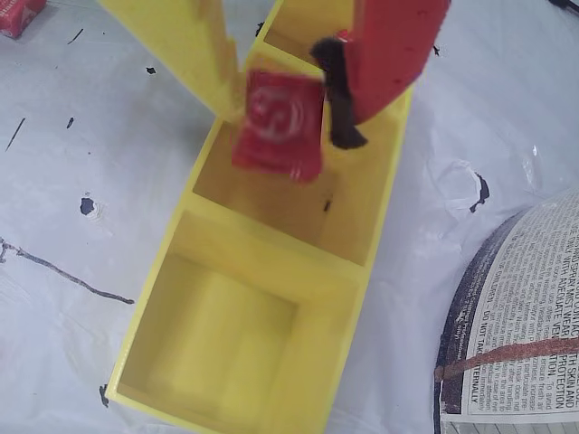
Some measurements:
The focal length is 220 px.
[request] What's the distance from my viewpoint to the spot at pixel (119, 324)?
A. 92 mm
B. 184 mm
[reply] B.
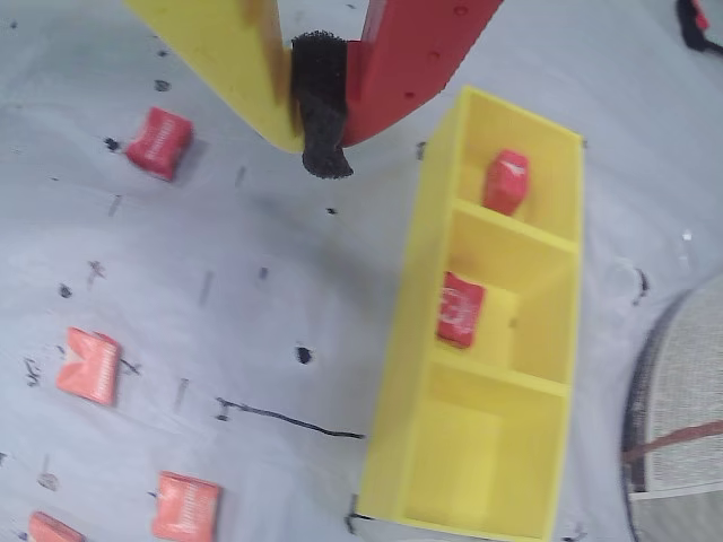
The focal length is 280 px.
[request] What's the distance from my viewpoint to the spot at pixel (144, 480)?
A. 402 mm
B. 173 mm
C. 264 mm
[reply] B.
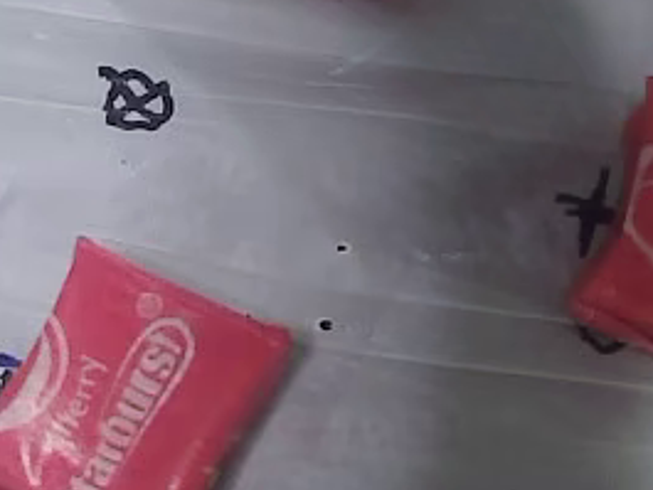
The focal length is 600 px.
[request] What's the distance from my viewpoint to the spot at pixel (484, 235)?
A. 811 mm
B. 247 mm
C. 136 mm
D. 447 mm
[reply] C.
